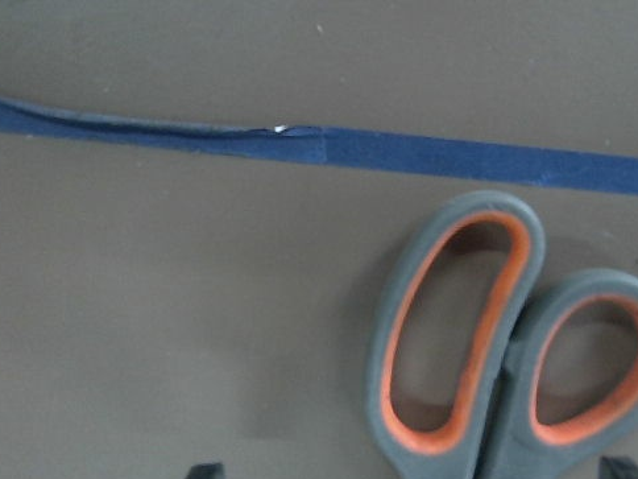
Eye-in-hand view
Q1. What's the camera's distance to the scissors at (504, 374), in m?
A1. 0.162

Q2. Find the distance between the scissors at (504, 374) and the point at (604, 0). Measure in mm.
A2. 103

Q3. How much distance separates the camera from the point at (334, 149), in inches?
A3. 6.3

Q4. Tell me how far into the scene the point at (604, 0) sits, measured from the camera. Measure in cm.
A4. 15.8

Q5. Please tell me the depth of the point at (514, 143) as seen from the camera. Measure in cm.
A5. 16.0

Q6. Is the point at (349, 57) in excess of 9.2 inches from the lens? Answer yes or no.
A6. no

